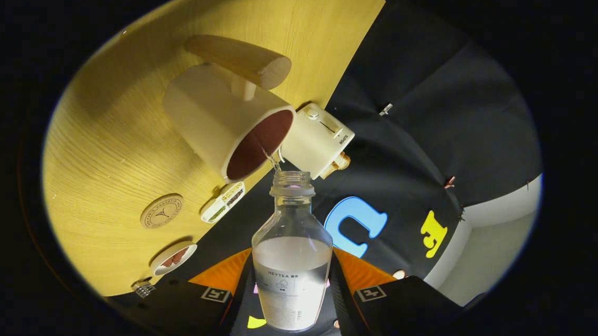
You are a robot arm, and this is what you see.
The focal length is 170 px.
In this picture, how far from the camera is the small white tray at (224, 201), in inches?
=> 15.1
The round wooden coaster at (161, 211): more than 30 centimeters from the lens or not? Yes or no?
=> no
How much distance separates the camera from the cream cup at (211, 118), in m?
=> 0.086
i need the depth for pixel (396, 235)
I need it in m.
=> 0.766
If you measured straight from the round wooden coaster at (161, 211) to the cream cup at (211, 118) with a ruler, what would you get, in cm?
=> 21.4
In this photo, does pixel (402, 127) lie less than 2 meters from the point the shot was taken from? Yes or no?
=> yes
